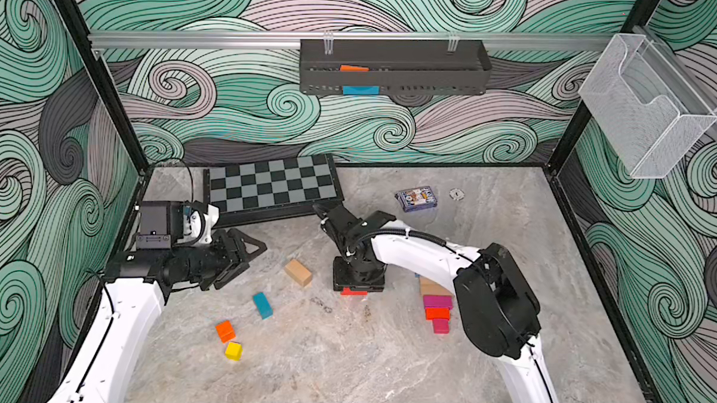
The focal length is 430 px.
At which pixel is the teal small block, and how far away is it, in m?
(265, 309), 0.940 m
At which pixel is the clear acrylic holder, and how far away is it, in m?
(643, 105), 0.795 m
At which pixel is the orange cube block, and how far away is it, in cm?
(225, 331), 89.6 cm
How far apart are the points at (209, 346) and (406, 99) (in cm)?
75.9
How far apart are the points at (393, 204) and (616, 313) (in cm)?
57.2
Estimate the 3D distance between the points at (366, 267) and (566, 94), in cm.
73.1
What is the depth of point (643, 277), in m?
0.939
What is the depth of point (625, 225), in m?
0.995
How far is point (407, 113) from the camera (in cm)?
116.0
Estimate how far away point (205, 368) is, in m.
0.874
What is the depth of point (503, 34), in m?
0.975
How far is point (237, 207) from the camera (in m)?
1.094
